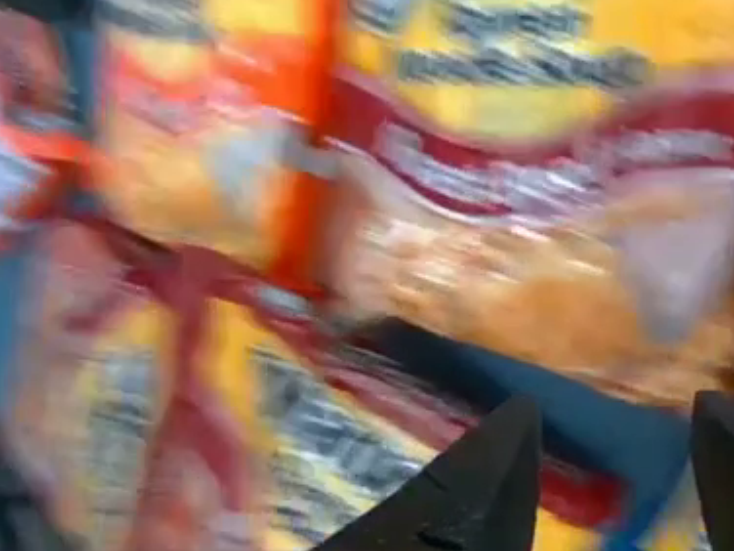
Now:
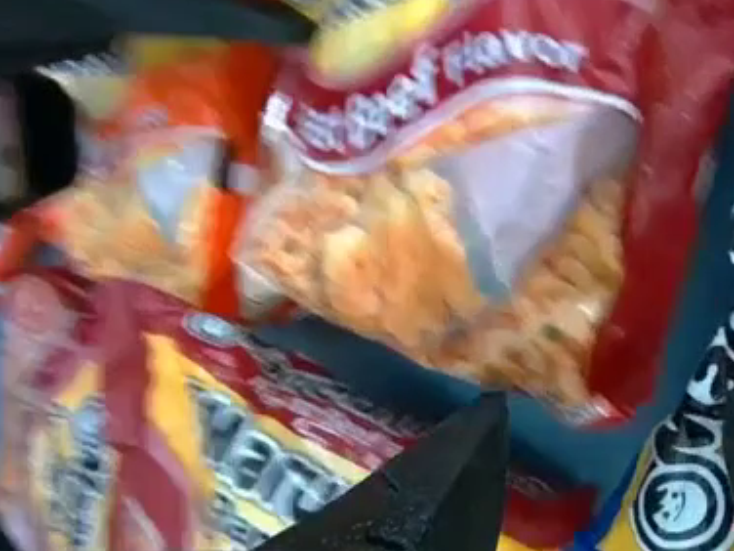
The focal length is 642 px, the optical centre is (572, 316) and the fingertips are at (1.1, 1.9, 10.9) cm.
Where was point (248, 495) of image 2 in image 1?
[307, 455]
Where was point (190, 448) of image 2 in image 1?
[248, 408]
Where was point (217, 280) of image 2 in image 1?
[287, 254]
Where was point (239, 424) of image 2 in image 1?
[301, 392]
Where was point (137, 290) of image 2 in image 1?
[210, 258]
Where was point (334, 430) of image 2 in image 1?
[395, 406]
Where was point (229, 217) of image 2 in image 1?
[305, 200]
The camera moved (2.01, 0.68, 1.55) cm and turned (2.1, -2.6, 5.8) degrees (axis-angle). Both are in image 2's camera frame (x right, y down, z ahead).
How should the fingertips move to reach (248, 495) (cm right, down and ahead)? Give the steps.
Same point in image 1: (307, 455)
Lens distortion: small
Without the rotation = (307, 455) rotated by (-2.1, 2.6, -5.8) degrees = (355, 502)
Disparity in x = 355 - 248 = 107 px
Pixels from centre = 355 - 572 = -217 px
Depth = (focal length * move right - pixels from centre * move ahead) / disparity = (642 * 2.01 - (-217) * 1.55) / 107 = (1290.42 - (-336.35)) / 107 = 1626.77 / 107 = 15.2 cm
Right of the camera = (x - centre x) * depth / focal length = (248 - 572) * 15.2 / 642 = -7.7 cm
Down from the camera = (y - centre y) * depth / focal length = (495 - 316) * 15.2 / 642 = 4.2 cm
Offset = (right, down, depth) - fingertips = (-7.7, 4.2, 15.2) - (1.1, 1.9, 10.9) = (-8.8, 2.3, 4.3) cm
Between the fingers? no
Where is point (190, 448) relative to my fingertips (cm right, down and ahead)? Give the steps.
Same point in image 1: (248, 408)
Lens distortion: small
Without the rotation = (248, 408) rotated by (-2.1, 2.6, -5.8) degrees = (294, 460)
Disparity in x = 294 - 190 = 104 px
Pixels from centre = 294 - 572 = -278 px
Depth = (focal length * move right - pixels from centre * move ahead) / disparity = (642 * 2.01 - (-278) * 1.55) / 104 = (1290.42 - (-430.9)) / 104 = 1721.32 / 104 = 16.6 cm
Right of the camera = (x - centre x) * depth / focal length = (190 - 572) * 16.6 / 642 = -9.9 cm
Down from the camera = (y - centre y) * depth / focal length = (448 - 316) * 16.6 / 642 = 3.4 cm
Offset = (right, down, depth) - fingertips = (-9.9, 3.4, 16.6) - (1.1, 1.9, 10.9) = (-11.0, 1.5, 5.7) cm
Between the fingers? no
